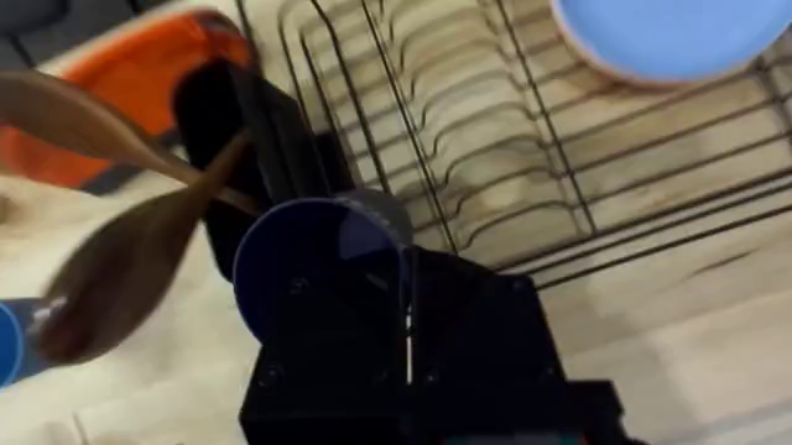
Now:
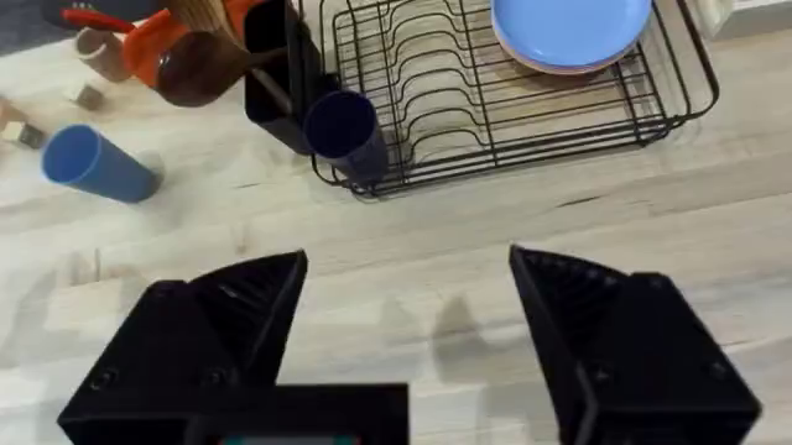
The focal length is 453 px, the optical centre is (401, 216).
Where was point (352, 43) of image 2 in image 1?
[337, 69]
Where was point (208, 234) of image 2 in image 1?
[212, 378]
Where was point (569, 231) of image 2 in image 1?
[714, 311]
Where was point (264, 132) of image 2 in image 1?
hidden
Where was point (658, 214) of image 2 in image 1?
out of view
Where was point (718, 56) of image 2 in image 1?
out of view
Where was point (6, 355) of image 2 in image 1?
out of view
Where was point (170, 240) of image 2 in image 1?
[164, 393]
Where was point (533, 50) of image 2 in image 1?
[630, 47]
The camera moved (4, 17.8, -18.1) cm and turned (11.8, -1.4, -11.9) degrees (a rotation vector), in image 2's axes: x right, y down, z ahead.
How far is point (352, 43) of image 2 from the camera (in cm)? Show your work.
In image 1: (337, 69)
Lens distortion: small
With the camera's turn undone = (337, 69) rotated by (-11.8, 1.4, 11.9) degrees = (372, 158)
Shift in y = 158 - 43 = 115 px
Pixels from centre = 158 - 216 = -58 px
Depth = (focal length · move down - pixels from centre · move ahead) / shift = (453 · 17.8 - (-58) · (-18.1)) / 115 = (8063.4 - 1049.8) / 115 = 7013.6 / 115 = 61.0 cm
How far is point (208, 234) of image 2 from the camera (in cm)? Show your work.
In image 1: (212, 378)
Lens distortion: small
With the camera's turn undone = (212, 378) rotated by (-11.8, 1.4, 11.9) degrees = (166, 443)
Shift in y = 443 - 234 = 209 px
Pixels from centre = 443 - 216 = 227 px
Depth = (focal length · move down - pixels from centre · move ahead) / shift = (453 · 17.8 - 227 · (-18.1)) / 209 = (8063.4 - (-4108.7)) / 209 = 12172.1 / 209 = 58.2 cm
